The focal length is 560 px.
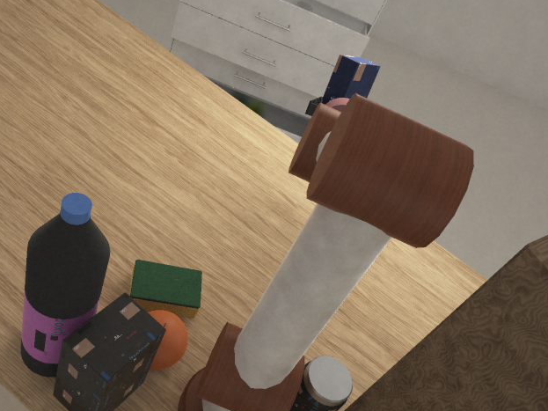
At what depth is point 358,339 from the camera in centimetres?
98.1

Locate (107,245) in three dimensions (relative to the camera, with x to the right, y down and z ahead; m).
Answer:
(-0.190, 0.045, 0.637)

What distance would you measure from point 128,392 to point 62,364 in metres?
0.123

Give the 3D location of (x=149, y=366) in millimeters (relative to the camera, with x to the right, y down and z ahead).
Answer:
(-168, 217, 750)

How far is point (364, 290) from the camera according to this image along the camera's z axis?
1062 millimetres

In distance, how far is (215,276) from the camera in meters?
0.961

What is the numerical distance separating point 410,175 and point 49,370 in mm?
556

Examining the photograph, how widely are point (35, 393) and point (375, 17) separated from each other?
190.6 cm

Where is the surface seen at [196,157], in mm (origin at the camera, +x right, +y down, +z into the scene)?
(-157, -98, 1143)

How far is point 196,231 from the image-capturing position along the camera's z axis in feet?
3.321

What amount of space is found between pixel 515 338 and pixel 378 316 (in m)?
0.465

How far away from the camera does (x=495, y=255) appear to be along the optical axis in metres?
2.674

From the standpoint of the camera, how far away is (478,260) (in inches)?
102.52

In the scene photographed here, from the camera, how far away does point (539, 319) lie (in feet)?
1.808

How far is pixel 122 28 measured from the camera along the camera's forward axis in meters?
1.349

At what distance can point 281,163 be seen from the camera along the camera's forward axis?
4.018 feet
